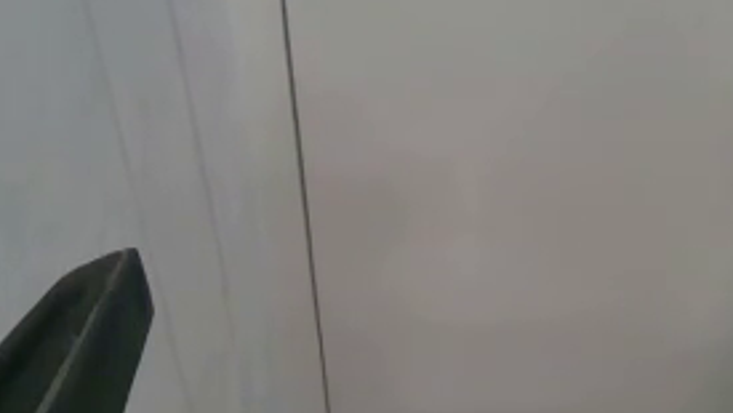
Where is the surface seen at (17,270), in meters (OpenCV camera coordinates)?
(-0.108, 0.020, 0.273)

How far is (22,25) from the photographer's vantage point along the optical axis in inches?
10.86

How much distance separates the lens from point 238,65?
552 mm

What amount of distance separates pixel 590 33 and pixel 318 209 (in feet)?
0.72

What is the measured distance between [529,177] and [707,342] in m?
0.23

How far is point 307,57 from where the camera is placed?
0.56 meters

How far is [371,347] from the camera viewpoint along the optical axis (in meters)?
0.70

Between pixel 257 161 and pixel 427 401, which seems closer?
pixel 257 161

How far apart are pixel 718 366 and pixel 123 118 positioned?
54.7cm

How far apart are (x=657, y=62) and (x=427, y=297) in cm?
24.1

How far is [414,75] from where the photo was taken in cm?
56.4

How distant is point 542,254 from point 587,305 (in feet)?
0.21

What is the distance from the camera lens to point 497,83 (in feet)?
1.85

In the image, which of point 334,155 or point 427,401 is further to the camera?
point 427,401

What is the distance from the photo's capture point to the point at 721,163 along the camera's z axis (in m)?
0.59

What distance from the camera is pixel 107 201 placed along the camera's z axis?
345 mm

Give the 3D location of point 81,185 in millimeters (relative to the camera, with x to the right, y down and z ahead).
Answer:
(-102, -7, 319)

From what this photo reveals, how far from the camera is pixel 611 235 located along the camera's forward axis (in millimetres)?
628

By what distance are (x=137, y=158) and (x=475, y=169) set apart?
283 mm

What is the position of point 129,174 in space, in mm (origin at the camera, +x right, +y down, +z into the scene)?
(-97, -12, 367)
